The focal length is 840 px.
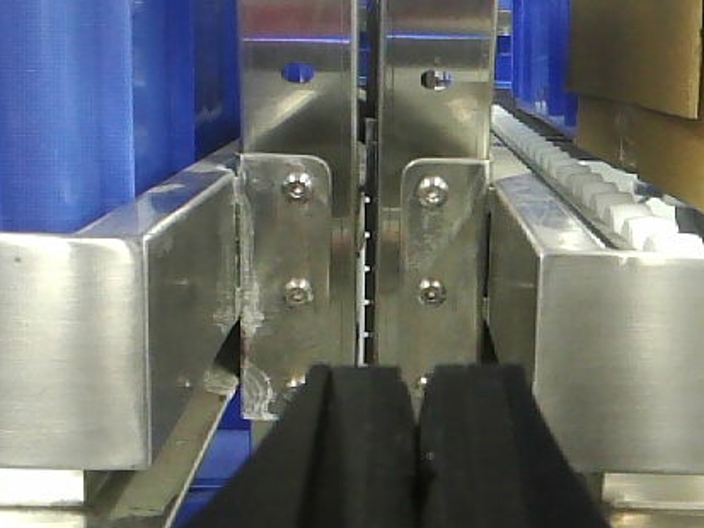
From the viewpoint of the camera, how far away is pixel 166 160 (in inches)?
15.44

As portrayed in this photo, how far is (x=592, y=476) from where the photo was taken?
0.268 metres

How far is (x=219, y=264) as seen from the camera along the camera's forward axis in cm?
33.5

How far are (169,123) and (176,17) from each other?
2.04 inches

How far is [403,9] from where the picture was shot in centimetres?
32.9

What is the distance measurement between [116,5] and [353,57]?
0.090 metres

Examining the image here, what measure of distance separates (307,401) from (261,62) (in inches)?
9.18

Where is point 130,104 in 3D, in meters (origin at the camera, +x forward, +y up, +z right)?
(0.319, 0.061, -0.084)

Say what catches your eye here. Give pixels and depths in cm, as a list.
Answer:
- perforated uprights [406, 14]: 33.0 cm

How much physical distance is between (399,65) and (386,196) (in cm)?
5.6

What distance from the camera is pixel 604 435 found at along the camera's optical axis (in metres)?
0.255

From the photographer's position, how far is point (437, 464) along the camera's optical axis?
88mm

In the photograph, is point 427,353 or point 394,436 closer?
point 394,436

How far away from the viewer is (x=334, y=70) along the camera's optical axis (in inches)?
12.84

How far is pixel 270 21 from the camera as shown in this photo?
0.319 m

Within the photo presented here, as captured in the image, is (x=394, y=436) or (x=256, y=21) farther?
(x=256, y=21)

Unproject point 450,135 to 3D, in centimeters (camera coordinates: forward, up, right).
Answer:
(34.6, 5.4, 4.1)
